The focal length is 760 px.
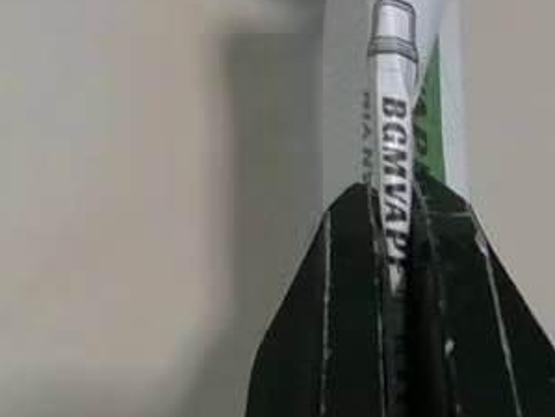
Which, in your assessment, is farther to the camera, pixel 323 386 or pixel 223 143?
pixel 223 143

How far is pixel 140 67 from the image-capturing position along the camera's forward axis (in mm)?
239

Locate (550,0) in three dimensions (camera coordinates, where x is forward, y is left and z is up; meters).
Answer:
(0.236, -0.089, 0.067)

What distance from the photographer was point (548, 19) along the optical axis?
23.4cm

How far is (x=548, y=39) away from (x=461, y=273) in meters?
0.178

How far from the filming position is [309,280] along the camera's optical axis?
3.13 inches

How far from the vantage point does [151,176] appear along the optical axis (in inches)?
8.92

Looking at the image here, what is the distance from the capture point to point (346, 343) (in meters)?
0.073

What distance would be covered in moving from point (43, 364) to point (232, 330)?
0.168 feet

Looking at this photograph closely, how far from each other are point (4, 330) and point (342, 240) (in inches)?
6.26

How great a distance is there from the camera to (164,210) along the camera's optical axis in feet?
0.730

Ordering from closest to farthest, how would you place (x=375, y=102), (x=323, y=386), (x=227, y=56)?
(x=323, y=386)
(x=375, y=102)
(x=227, y=56)

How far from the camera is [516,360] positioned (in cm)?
7.0

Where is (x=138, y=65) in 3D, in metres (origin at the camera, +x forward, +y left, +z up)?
(0.239, 0.044, 0.045)

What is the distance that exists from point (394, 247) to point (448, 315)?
0.017m

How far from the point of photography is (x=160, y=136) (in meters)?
0.231

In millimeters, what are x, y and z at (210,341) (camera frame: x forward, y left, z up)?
(210, 17, -35)

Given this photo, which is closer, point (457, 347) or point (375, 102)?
point (457, 347)

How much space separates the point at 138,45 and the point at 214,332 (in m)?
0.095

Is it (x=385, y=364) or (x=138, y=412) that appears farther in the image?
(x=138, y=412)

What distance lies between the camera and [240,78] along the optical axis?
9.21 inches

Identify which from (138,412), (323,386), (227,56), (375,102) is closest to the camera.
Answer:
(323,386)

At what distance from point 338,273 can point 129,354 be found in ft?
0.470
